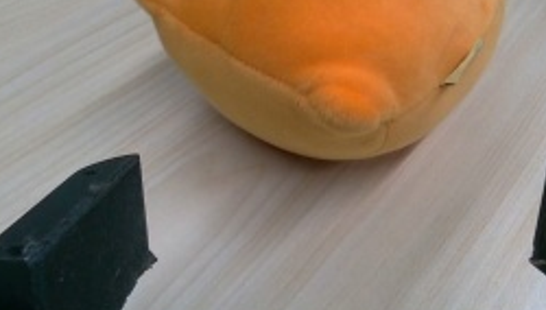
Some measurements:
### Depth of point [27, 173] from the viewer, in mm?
About 209mm.

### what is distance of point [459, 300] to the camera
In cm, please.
About 16.9cm.

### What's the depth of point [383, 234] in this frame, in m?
About 0.186m.

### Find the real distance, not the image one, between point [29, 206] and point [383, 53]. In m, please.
About 0.153m.

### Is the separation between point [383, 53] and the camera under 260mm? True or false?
True.

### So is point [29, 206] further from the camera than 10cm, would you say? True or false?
True.

